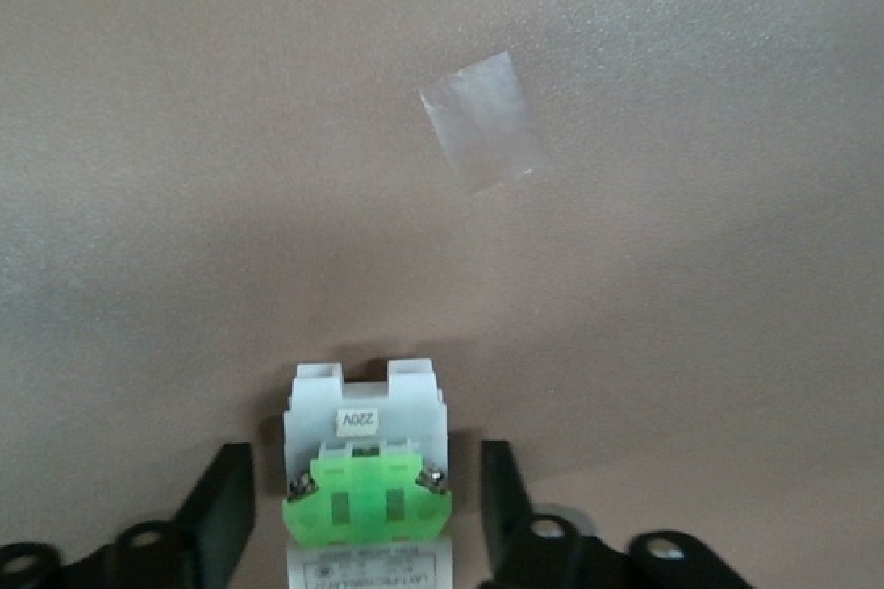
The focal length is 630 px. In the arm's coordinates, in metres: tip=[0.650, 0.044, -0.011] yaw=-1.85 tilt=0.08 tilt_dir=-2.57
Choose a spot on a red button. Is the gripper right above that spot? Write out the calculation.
Red button: pixel (366, 496)
Spot straight below the gripper: (369, 472)
Error right in the image ≈ -0.001 m
Error up in the image ≈ 0.009 m (measured parallel to the ground, though from here the point appears below the landing spot)
Image right, in the arm's axes = (cos(yaw), sin(yaw)) = (cos(-1.85), sin(-1.85)) = (-0.276, -0.961)
Image up, in the arm's axes = (-sin(yaw), cos(yaw)) = (0.961, -0.276)
Move = error right · image right + error up · image up = -0.001 · (-0.276, -0.961) + 0.009 · (0.961, -0.276) = (0.009, -0.002) m
New position = tip + move = (0.650, 0.044) + (0.009, -0.002) = (0.659, 0.042) m
Distance to move = √(0.009² + (-0.002)²) = 0.009 m
Lined up (within 0.02 m)? 0.009 < 0.02, so yes
